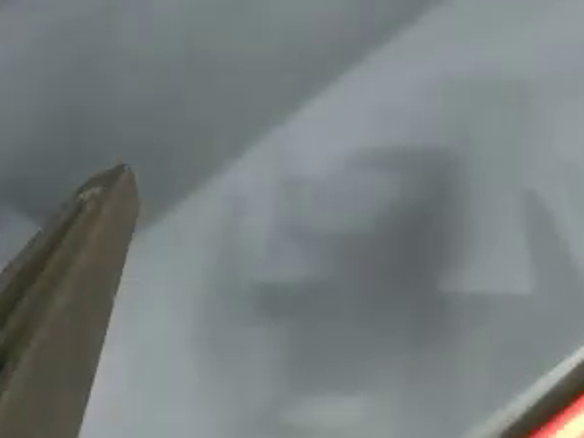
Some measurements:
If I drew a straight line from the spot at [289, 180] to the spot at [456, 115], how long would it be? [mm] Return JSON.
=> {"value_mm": 66}
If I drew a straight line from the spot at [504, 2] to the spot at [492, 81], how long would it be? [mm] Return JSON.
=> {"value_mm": 35}
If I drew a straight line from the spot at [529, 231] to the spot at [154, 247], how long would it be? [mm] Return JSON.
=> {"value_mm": 137}
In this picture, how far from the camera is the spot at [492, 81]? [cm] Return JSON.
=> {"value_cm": 23.2}
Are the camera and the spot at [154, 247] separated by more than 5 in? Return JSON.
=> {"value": true}
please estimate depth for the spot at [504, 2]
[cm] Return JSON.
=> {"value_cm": 24.2}
